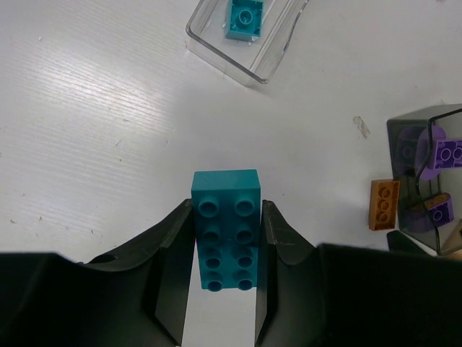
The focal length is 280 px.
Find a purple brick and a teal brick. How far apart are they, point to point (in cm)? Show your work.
Purple brick: pixel (446, 155), depth ≈ 30.7 cm
Teal brick: pixel (227, 202), depth ≈ 12.9 cm
Gap across the image ≈ 24.0 cm
Depth gap = 30.7 - 12.9 = 17.8 cm
Straight-line distance = √(gap across the image² + depth gap²) = √(24.0² + 17.8²) = 29.9 cm
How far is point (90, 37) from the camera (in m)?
0.266
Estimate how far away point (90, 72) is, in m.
0.272
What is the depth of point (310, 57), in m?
0.309
